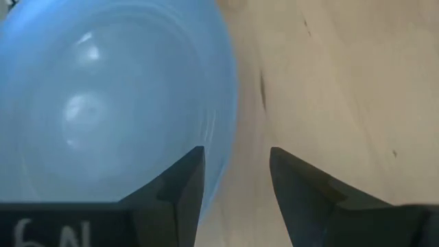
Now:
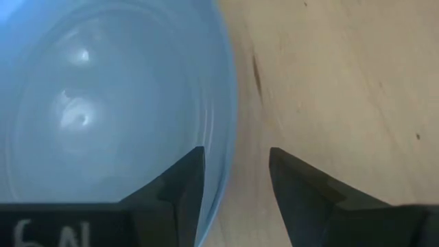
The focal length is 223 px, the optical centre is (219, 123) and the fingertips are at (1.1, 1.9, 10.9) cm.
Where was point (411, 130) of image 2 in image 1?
[389, 148]
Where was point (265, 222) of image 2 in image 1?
[263, 222]
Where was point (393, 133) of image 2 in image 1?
[374, 149]
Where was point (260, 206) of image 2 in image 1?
[258, 206]
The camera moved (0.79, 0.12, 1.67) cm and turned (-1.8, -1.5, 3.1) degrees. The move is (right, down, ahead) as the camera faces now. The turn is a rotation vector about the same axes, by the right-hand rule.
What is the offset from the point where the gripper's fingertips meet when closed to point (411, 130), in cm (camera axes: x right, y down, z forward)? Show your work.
In image 1: (389, 148)
Lens distortion: small
With the camera's turn undone = (389, 148) rotated by (1.8, 1.5, -3.1) degrees = (399, 132)
Shift in x = 399 - 411 = -12 px
Pixels from centre = 399 - 219 = 180 px
Depth = (focal length * move right - pixels from centre * move ahead) / shift = (223 * 0.79 - 180 * 1.67) / (-12) = (176.17 - 300.6) / (-12) = -124.43 / (-12) = 10.4 cm
Right of the camera = (x - centre x) * depth / focal length = (411 - 219) * 10.4 / 223 = 9.0 cm
Down from the camera = (y - centre y) * depth / focal length = (130 - 123) * 10.4 / 223 = 0.3 cm
From the fingertips = (right, down, depth) - fingertips = (9.0, 0.3, 10.4) - (1.1, 1.9, 10.9) = (7.9, -1.6, -0.5) cm
Would closing now pinch that exact spot? no
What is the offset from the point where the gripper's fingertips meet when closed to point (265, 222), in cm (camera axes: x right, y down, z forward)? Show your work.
In image 1: (263, 222)
Lens distortion: small
With the camera's turn undone = (263, 222) rotated by (1.8, 1.5, -3.1) degrees = (274, 212)
Shift in y = 212 - 222 = -10 px
Pixels from centre = 212 - 123 = 89 px
Depth = (focal length * move down - pixels from centre * move ahead) / shift = (223 * 0.12 - 89 * 1.67) / (-10) = (26.76 - 148.63) / (-10) = -121.87 / (-10) = 12.2 cm
Right of the camera = (x - centre x) * depth / focal length = (265 - 219) * 12.2 / 223 = 2.5 cm
Down from the camera = (y - centre y) * depth / focal length = (222 - 123) * 12.2 / 223 = 5.4 cm
From the fingertips = (right, down, depth) - fingertips = (2.5, 5.4, 12.2) - (1.1, 1.9, 10.9) = (1.4, 3.5, 1.3) cm
Would closing now pinch that exact spot? no
